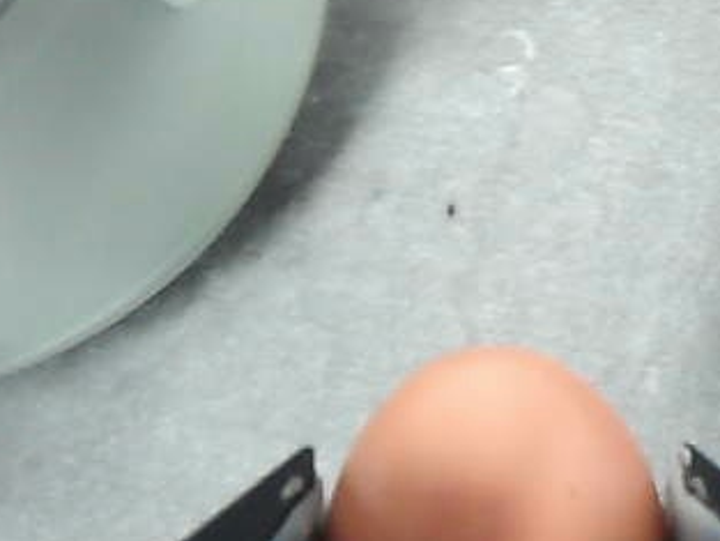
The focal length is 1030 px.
- the point at (330, 374) depth: 0.31m
- the pot seen at (86, 164)-the point at (309, 42) closer to camera: The pot seen at (86, 164)
- the point at (445, 31) distance from the pot seen at (86, 164): 0.13m
